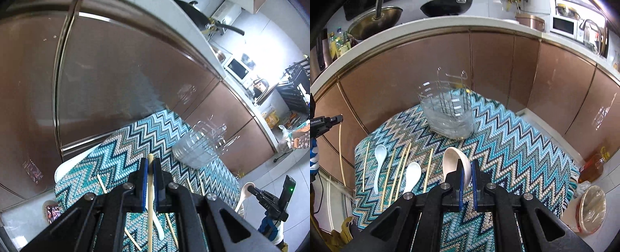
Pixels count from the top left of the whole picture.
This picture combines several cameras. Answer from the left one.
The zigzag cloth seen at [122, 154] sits 12.0 inches from the camera.
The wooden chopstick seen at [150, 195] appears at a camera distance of 4.5 inches.
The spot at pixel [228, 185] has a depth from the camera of 18.6 inches.
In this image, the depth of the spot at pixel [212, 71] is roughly 23.2 inches.
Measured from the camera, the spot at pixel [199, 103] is 43.3 inches away.
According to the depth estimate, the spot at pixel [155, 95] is 15.7 inches from the camera.
